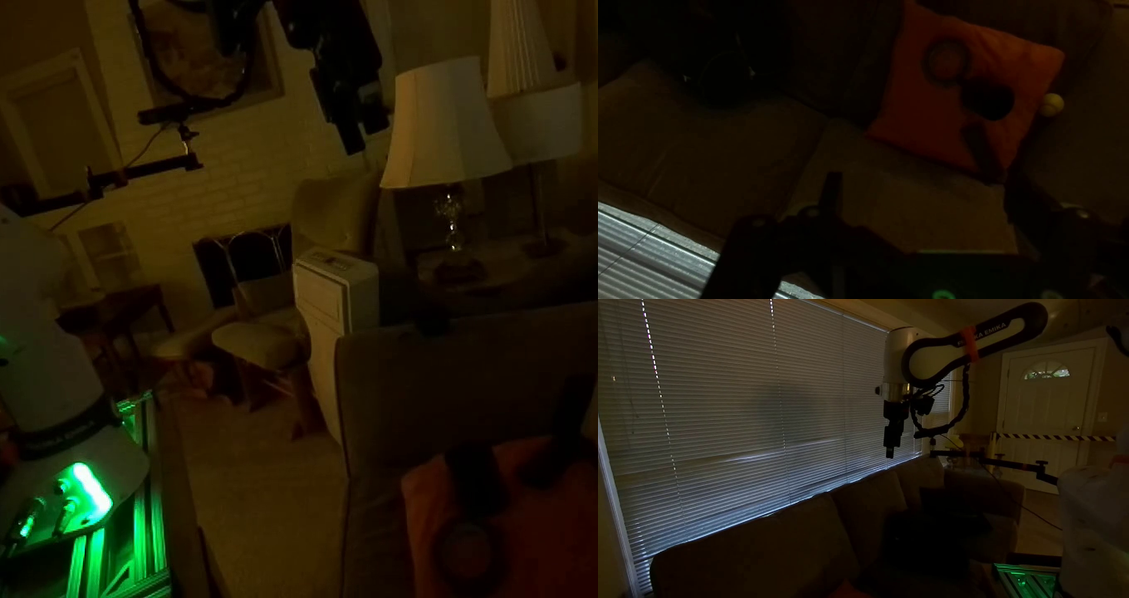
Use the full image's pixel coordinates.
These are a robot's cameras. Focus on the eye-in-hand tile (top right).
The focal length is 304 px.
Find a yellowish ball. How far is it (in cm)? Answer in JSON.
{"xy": [1053, 104], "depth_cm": 78.2}
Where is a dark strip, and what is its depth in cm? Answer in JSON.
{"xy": [982, 149], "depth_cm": 82.0}
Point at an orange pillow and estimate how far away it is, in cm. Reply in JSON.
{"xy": [919, 108], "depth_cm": 80.9}
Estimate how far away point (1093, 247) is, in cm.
9.0
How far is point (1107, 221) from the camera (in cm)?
69.9
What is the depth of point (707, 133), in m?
0.829
